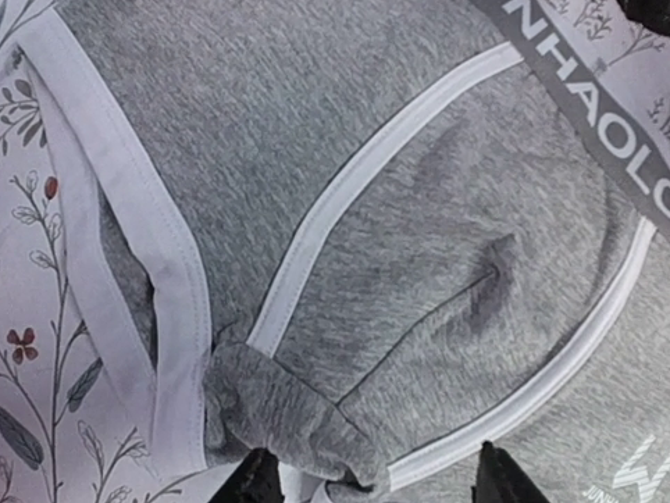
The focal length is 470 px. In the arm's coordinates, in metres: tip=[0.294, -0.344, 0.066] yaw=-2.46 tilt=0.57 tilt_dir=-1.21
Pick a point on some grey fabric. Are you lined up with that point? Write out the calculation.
Grey fabric: pixel (669, 374)
Spot straight below the gripper: (345, 405)
Offset right in the image ≈ 0.146 m
Offset up in the image ≈ -0.007 m (measured in the arm's xy plane; from this camera angle, the point appears above the landing spot)
Image right, in the arm's axes = (cos(yaw), sin(yaw)) = (cos(-2.46), sin(-2.46)) = (-0.777, -0.630)
Image up, in the arm's axes = (-sin(yaw), cos(yaw)) = (0.630, -0.777)
Move = offset right · image right + offset up · image up = 0.146 · (-0.777, -0.630) + (-0.007) · (0.630, -0.777) = (-0.118, -0.087) m
Target = tip + move = (0.294, -0.344) + (-0.118, -0.087) = (0.176, -0.431) m
Length of the move = √((-0.118)² + (-0.087)²) = 0.147 m
Lined up (within 0.02 m)? 0.147 ≥ 0.02, so no
